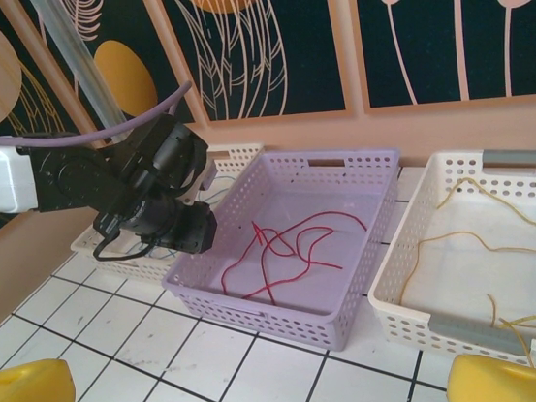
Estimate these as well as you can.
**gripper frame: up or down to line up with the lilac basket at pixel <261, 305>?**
Down

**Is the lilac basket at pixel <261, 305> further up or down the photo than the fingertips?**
Up

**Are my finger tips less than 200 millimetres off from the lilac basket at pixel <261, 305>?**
No

